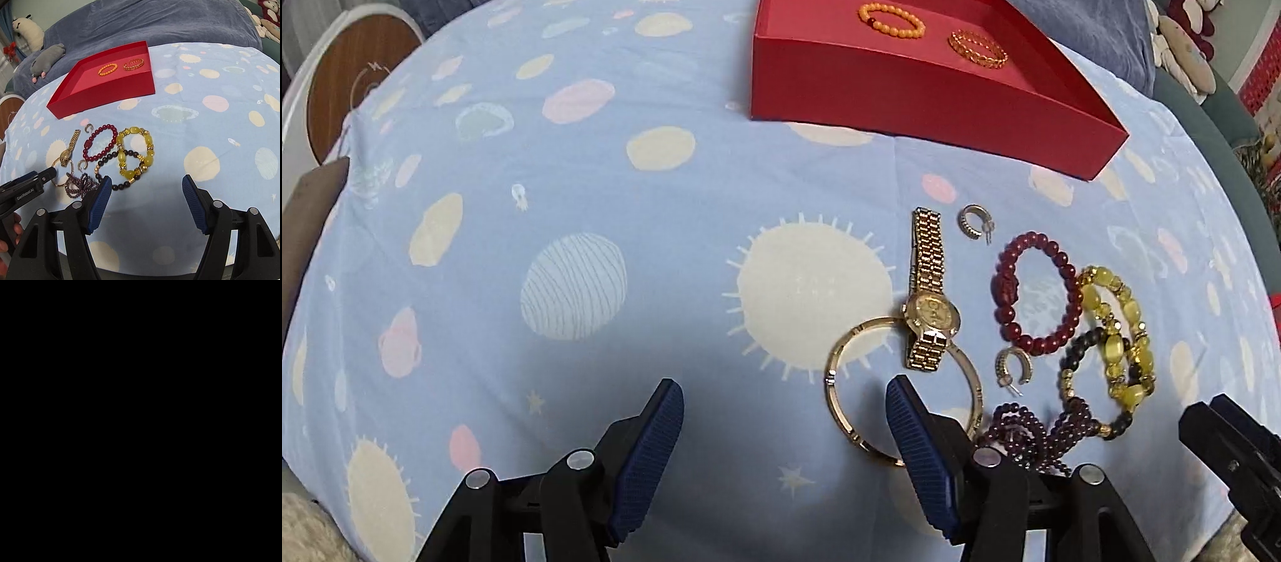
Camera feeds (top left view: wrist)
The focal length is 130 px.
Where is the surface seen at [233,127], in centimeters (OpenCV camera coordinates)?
(13.8, -2.0, 16.2)

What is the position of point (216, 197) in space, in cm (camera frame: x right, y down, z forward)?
(8.4, 6.4, 12.2)

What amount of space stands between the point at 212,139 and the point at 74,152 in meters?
0.22

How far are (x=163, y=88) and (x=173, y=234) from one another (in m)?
0.24

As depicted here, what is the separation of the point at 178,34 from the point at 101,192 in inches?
38.18

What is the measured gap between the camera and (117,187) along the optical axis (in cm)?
15.7

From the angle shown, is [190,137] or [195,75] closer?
[190,137]

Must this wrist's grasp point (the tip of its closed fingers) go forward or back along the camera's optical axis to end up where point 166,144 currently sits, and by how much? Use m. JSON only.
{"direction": "forward", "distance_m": 0.047}

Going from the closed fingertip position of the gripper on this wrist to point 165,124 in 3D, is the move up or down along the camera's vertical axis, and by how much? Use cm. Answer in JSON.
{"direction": "up", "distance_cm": 6.5}

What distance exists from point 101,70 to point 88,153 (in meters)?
0.29

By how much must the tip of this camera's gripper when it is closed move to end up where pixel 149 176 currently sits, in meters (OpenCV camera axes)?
(0.003, 0.003, 0.030)

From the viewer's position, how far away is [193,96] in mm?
213

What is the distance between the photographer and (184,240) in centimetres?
10.5

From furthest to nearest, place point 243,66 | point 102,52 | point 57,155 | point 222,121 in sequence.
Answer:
point 102,52, point 243,66, point 57,155, point 222,121

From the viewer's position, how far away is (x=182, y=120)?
0.19m

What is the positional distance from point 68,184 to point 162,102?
0.20 meters

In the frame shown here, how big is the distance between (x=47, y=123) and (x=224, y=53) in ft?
1.85

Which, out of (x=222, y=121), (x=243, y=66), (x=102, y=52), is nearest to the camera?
(x=222, y=121)

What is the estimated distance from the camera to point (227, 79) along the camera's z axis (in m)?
0.22

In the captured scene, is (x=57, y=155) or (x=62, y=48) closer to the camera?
(x=57, y=155)

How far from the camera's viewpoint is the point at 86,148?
0.20 metres

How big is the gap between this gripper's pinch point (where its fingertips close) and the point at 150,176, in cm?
3.0

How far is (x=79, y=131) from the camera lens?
233 mm

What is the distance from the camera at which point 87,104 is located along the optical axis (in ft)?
0.83

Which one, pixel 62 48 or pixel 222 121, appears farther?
pixel 62 48

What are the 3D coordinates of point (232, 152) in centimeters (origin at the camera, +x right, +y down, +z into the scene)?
(12.0, 1.6, 14.3)

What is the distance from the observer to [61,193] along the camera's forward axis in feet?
0.56
